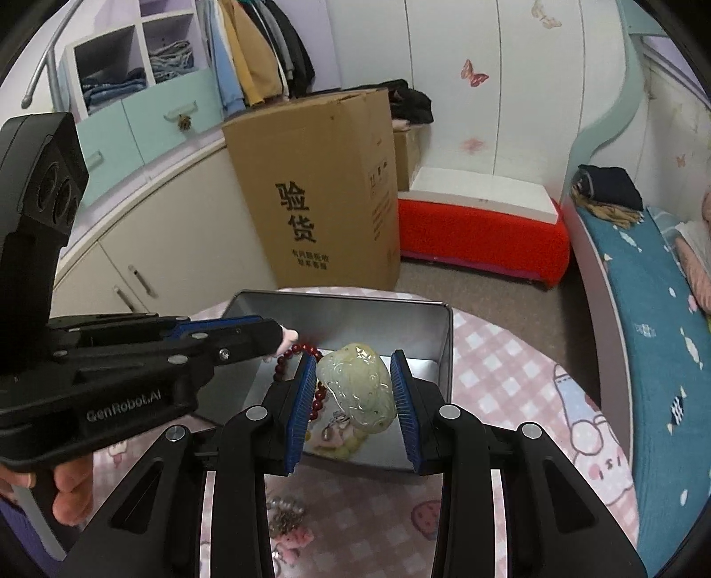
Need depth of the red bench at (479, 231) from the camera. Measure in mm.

1010 millimeters

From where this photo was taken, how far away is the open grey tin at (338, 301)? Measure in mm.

168 millimeters

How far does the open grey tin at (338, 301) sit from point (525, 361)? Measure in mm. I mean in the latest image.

154 millimeters

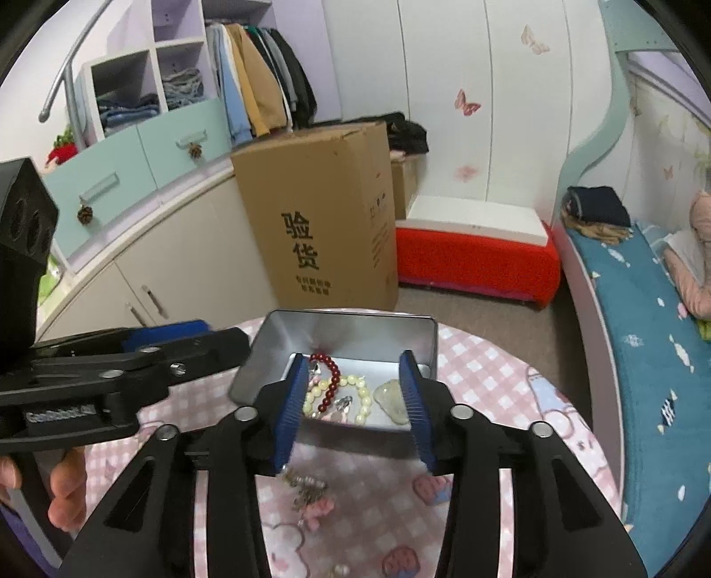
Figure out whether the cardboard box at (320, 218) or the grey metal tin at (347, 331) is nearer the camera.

The grey metal tin

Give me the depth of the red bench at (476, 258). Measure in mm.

1089 millimeters

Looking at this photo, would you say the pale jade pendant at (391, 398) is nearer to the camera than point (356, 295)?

Yes

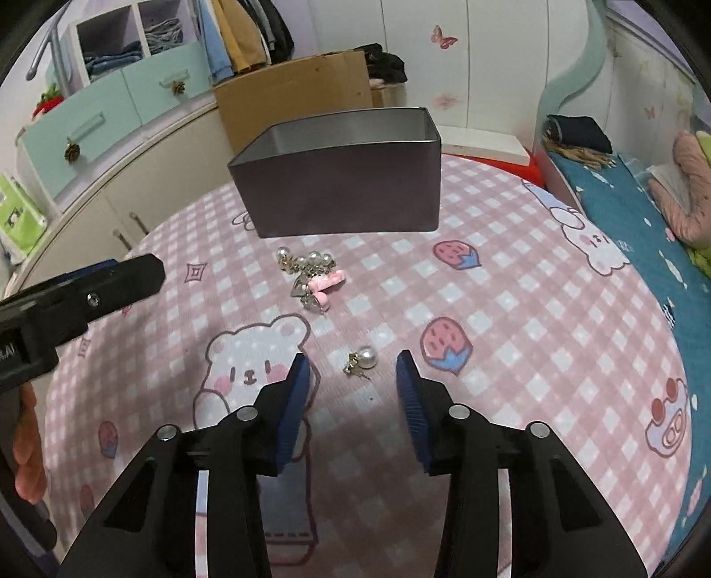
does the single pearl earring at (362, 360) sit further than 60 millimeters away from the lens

Yes

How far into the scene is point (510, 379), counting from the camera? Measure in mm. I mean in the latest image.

114 millimeters

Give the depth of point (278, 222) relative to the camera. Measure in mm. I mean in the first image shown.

899 millimeters

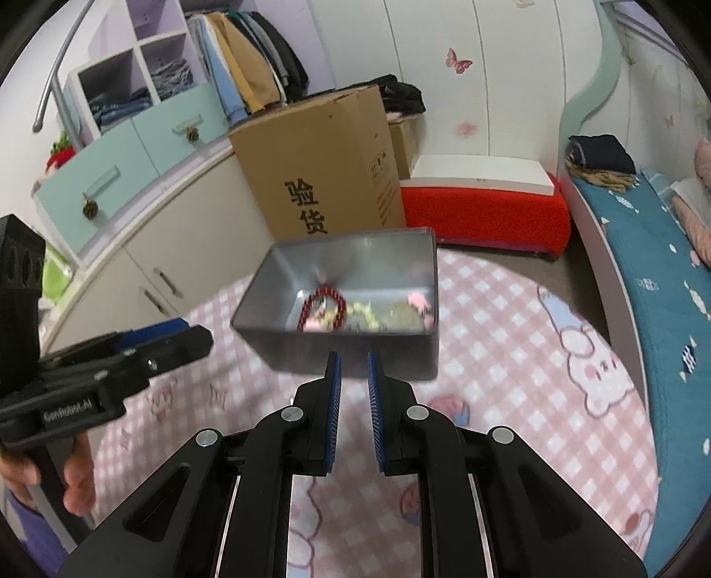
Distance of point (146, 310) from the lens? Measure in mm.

625 millimeters

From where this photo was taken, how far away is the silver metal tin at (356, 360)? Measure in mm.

183 millimeters

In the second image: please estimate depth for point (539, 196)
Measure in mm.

1086 millimeters

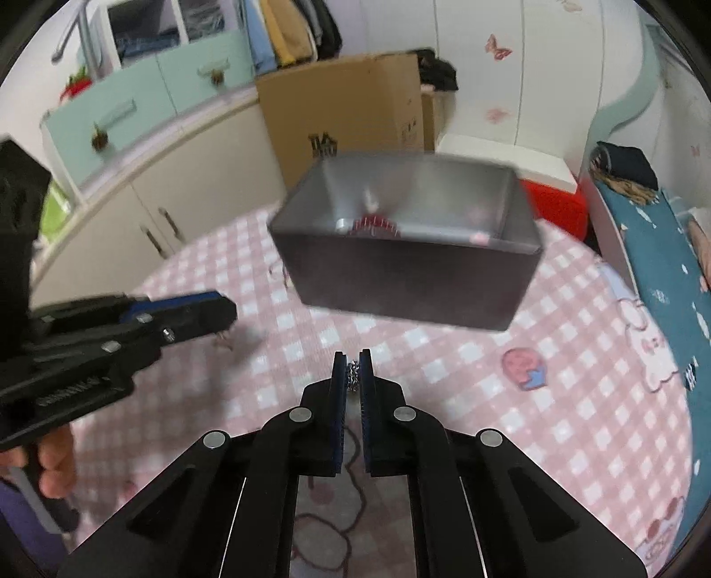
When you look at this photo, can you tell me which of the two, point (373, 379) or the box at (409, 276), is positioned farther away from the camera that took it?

The box at (409, 276)

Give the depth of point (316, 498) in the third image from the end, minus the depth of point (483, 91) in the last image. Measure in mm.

-814 millimeters

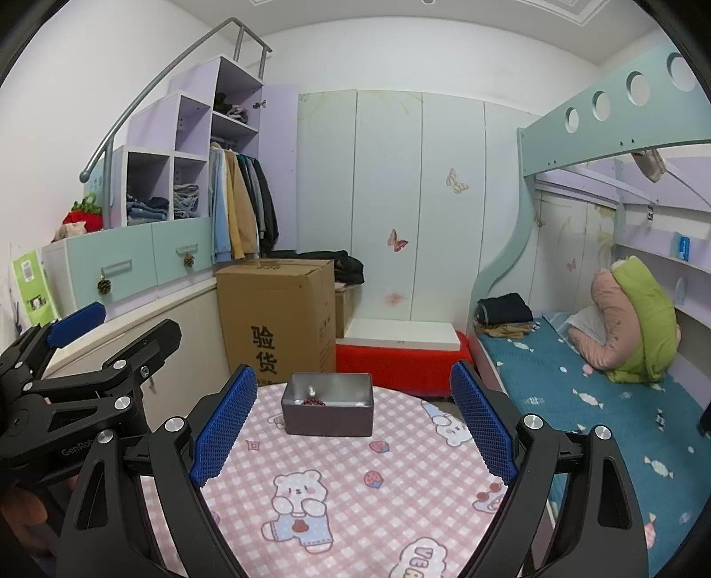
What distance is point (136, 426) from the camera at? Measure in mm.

70 millimeters

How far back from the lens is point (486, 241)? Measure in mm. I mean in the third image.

174 millimeters

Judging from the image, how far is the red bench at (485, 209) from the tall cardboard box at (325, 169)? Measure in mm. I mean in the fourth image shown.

697 millimeters

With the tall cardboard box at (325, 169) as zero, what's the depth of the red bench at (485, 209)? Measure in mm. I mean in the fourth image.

270 millimeters

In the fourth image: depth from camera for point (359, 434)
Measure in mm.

178 millimeters

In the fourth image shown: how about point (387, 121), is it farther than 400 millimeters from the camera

Yes

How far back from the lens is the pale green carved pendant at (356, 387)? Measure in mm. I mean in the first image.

113 millimeters

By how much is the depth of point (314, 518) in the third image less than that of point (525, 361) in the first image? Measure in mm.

92 millimeters

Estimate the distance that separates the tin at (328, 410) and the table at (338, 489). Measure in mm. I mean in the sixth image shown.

124 millimeters

